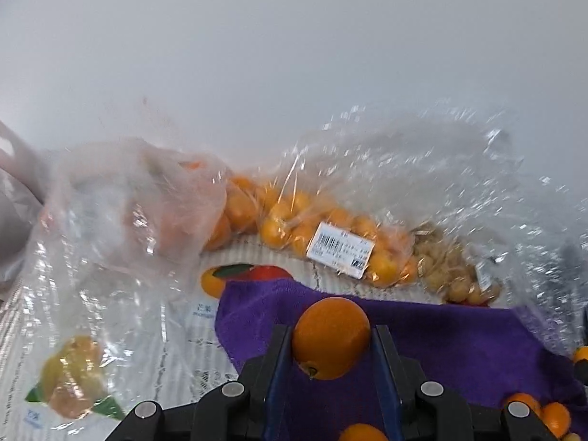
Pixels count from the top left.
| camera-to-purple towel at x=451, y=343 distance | 26 cm |
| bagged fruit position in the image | x=336, y=240 |
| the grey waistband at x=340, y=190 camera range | not in this picture |
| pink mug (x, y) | not in the image |
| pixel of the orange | x=332, y=344 |
